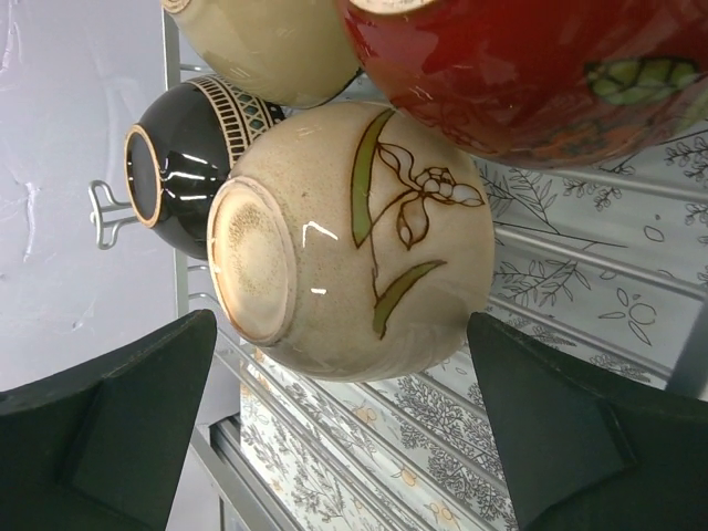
Identify the one closer to the camera: the spot at pixel (584, 325) or the spot at pixel (472, 138).
[A] the spot at pixel (584, 325)
[B] the spot at pixel (472, 138)
-> B
Identify the one closer to the camera: the spot at pixel (121, 215) or the spot at pixel (545, 330).
[A] the spot at pixel (545, 330)
[B] the spot at pixel (121, 215)
-> A
Identify the one closer to the camera: the spot at pixel (45, 21) or the spot at pixel (690, 340).
[A] the spot at pixel (45, 21)
[B] the spot at pixel (690, 340)
-> B
What's the distance from my viewpoint to the spot at pixel (27, 278)?
[A] 0.080 m
[B] 0.325 m
[C] 0.161 m
-> B
Estimate the real-world distance between the spot at pixel (472, 138) and the spot at pixel (545, 330).
[A] 0.158 m
[B] 0.078 m
[C] 0.111 m
-> C
I want to know how far the spot at pixel (584, 325) is from the spot at pixel (690, 340).
[A] 0.505 m
[B] 0.083 m
[C] 0.152 m
[D] 0.277 m
-> B
